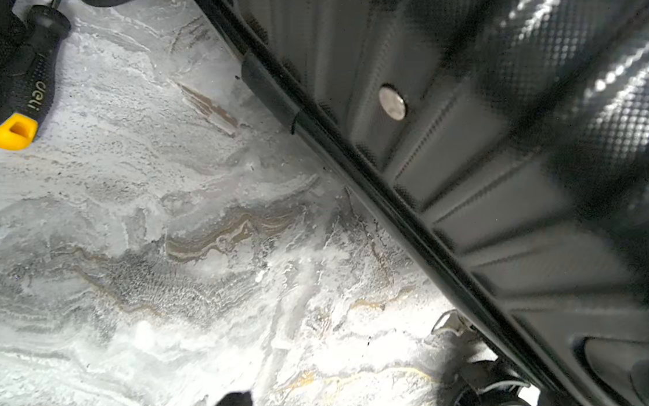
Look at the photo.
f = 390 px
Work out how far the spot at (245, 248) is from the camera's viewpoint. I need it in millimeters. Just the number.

267

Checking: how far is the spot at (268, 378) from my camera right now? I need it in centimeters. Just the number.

25.2

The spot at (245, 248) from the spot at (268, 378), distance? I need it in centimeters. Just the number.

7.7

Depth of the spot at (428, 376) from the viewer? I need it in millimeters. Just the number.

248

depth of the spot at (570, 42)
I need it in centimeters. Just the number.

6.5

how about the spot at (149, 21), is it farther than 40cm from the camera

No

